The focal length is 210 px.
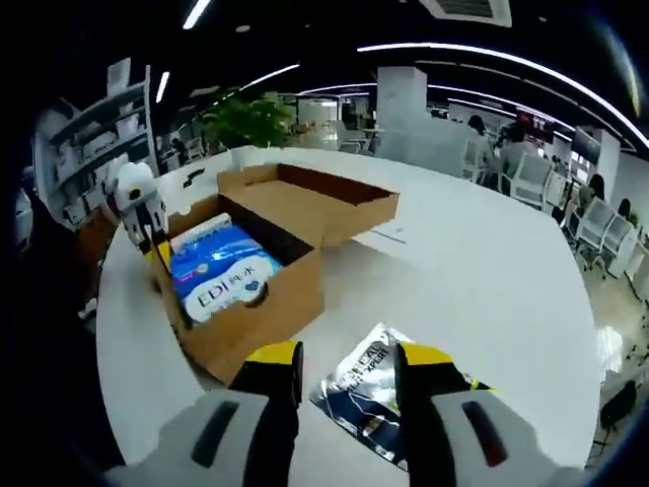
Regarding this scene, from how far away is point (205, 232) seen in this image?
30.6cm

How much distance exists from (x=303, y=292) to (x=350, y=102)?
6000 mm

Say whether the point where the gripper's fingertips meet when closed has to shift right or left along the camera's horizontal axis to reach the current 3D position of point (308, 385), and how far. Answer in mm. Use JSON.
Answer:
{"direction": "left", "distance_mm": 44}

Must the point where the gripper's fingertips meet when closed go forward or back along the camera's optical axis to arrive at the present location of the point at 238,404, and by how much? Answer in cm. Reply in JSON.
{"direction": "back", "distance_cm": 7.4}

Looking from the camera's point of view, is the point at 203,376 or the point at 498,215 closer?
the point at 203,376

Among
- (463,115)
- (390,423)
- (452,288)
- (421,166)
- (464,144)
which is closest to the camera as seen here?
(390,423)

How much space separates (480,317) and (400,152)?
0.945 meters

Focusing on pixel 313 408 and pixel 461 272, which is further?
pixel 461 272

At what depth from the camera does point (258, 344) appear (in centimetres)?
19.5

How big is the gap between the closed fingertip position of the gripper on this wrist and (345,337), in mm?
119

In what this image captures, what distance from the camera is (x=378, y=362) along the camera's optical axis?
0.206m

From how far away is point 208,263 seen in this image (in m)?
0.245

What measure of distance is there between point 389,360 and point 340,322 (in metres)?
0.079

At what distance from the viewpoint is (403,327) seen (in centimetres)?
24.4

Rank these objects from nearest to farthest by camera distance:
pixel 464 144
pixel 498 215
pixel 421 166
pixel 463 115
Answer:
pixel 498 215
pixel 464 144
pixel 421 166
pixel 463 115

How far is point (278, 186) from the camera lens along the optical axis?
0.430m

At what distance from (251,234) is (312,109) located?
19.262 ft

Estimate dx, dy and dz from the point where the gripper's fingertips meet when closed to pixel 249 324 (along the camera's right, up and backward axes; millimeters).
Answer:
(-95, -15, -50)

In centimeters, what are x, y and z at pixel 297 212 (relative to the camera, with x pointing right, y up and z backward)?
(-6.2, 5.2, -30.8)

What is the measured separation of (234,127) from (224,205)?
0.472m

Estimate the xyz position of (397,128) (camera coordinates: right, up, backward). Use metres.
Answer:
(0.297, 0.624, -0.964)

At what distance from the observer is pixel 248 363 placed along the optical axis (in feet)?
0.267

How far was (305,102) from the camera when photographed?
15.542 feet

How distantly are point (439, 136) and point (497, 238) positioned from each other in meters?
0.670

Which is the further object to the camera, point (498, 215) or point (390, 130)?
point (390, 130)

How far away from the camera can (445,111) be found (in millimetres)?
4009

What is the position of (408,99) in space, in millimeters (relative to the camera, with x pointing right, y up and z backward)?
(1601, 3487, -3972)
